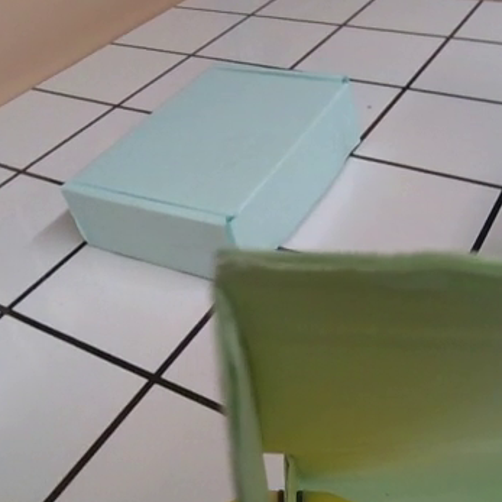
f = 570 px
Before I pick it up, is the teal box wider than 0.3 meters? No.
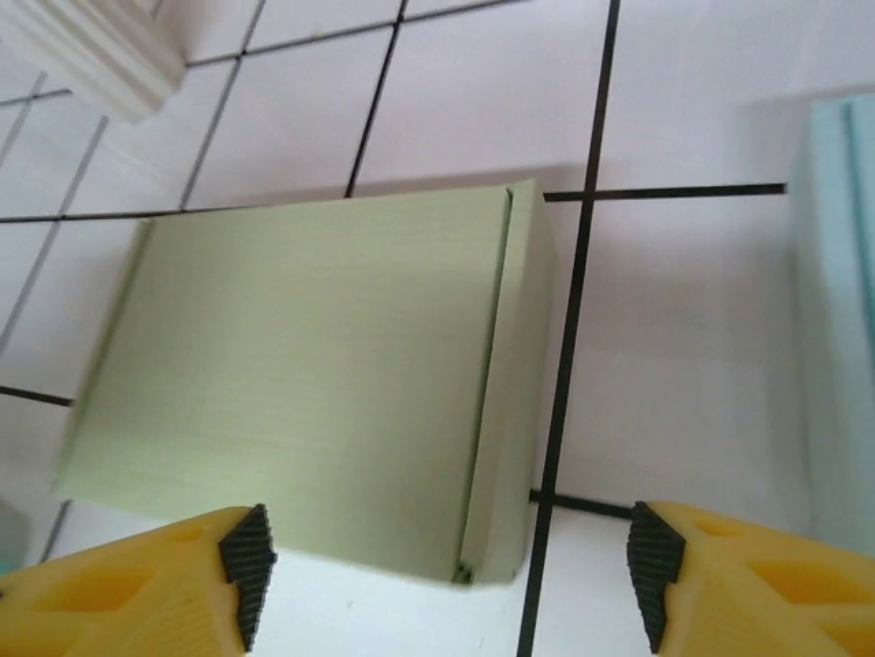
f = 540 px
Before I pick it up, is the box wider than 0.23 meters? No.
